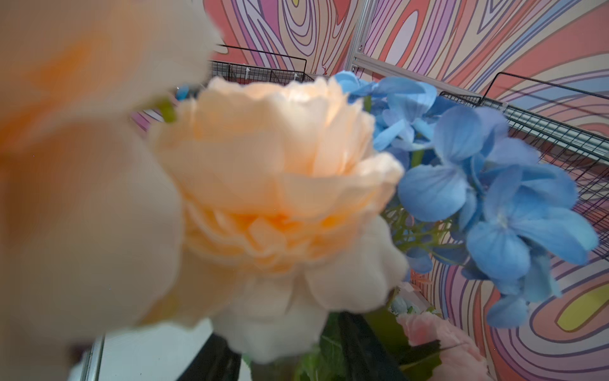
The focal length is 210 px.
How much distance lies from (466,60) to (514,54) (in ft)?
0.270

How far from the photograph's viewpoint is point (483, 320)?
1.637 feet

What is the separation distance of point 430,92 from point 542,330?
1.980ft

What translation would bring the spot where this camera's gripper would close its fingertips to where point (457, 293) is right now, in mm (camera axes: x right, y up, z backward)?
(423, -197, -447)

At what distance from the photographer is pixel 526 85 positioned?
0.411 metres

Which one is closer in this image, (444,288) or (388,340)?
(388,340)

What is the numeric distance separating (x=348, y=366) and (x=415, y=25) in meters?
0.760

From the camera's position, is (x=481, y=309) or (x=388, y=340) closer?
(x=388, y=340)

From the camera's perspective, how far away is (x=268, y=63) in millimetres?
645

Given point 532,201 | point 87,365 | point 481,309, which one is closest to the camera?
point 532,201

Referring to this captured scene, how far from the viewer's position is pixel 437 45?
0.536 m

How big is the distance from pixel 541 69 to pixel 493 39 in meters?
0.110

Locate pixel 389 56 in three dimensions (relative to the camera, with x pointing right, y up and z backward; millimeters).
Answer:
(296, 383, -651)

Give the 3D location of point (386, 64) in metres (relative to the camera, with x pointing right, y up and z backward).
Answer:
(0.285, 0.356, -0.643)

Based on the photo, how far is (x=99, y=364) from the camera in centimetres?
36.2

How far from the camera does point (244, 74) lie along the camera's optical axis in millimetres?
613

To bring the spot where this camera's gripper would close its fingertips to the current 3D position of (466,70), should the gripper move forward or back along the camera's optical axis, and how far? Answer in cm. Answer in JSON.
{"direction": "forward", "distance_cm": 39.6}

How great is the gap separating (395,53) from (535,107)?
36.0 centimetres

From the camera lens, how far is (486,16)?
1.487ft

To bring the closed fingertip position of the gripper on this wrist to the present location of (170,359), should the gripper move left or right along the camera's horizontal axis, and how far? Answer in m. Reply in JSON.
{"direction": "left", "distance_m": 0.221}

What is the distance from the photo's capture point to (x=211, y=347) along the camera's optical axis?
0.067m

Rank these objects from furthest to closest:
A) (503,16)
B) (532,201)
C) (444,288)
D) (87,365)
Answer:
(444,288)
(503,16)
(87,365)
(532,201)

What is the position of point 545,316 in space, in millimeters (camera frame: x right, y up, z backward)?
(492, -229, -414)

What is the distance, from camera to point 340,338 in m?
0.090

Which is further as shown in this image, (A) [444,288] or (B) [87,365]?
(A) [444,288]

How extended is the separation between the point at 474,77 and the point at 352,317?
2.049 ft

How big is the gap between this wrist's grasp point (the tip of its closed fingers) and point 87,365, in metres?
0.488
